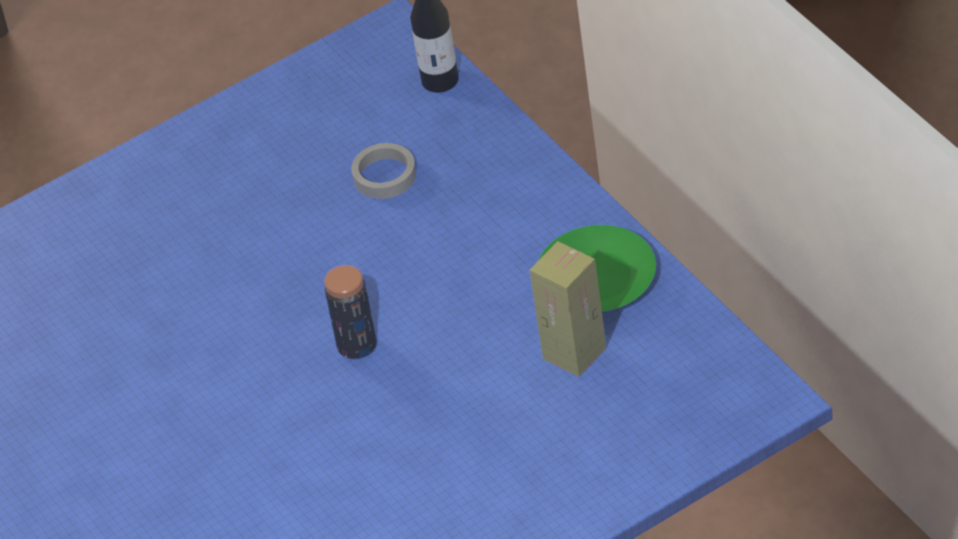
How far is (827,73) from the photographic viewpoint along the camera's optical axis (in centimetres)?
545.4

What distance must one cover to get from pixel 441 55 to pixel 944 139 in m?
0.85

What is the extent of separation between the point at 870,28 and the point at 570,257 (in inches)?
70.85

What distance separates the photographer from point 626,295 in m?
5.37

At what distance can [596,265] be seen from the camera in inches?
213.56

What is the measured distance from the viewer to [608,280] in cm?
540.1

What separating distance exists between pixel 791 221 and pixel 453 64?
0.61m

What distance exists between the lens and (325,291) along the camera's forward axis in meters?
5.28

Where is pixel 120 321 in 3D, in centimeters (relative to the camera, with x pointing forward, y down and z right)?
(546.2, 7.8, -54.0)

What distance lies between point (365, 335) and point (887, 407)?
99.6 centimetres

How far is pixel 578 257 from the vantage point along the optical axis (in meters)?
5.18

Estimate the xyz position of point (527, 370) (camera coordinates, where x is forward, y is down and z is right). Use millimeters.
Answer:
(5300, 148, 70)

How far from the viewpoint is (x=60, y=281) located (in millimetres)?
5535

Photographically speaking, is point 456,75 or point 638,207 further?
point 638,207

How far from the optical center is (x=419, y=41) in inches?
222.70

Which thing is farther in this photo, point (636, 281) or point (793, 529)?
point (793, 529)

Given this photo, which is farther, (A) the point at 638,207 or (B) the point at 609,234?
(A) the point at 638,207
